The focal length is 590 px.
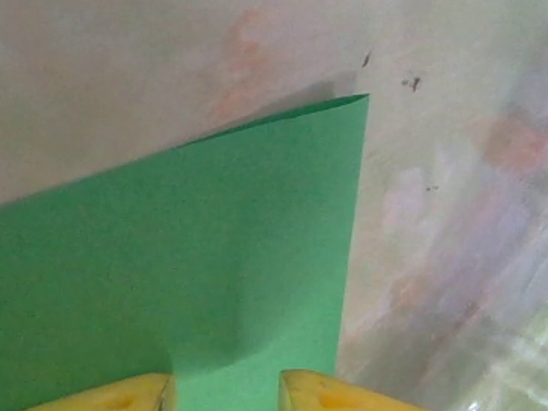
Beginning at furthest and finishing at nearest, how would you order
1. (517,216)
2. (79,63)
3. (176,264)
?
(517,216)
(176,264)
(79,63)

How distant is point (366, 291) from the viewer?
12.7cm

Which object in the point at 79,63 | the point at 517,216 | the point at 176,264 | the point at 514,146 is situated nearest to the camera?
the point at 79,63

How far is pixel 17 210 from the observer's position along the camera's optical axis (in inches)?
2.46

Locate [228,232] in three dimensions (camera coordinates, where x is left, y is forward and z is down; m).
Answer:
(0.007, 0.089, 0.004)

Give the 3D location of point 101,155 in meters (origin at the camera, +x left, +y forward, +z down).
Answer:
(0.020, 0.068, -0.006)

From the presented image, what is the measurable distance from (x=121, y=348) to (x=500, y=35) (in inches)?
3.84

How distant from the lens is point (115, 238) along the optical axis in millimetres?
74

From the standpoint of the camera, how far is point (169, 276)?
0.08 m

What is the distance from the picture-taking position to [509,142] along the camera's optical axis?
14.9cm

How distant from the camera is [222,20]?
0.237 ft

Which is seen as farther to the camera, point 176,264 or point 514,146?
point 514,146

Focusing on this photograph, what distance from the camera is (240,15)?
74mm

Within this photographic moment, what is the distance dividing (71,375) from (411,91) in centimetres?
7.5

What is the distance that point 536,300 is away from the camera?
22.0 cm

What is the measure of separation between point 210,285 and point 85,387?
0.076ft

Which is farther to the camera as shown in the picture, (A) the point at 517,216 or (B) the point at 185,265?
(A) the point at 517,216

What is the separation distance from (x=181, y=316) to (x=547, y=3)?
0.11 meters

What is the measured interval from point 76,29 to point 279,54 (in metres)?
0.03

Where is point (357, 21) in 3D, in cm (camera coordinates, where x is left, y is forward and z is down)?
(-1.3, 9.1, -2.8)

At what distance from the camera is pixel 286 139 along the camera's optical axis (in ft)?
0.29

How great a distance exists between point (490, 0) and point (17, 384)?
106 millimetres

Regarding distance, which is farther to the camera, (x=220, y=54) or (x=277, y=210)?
(x=277, y=210)
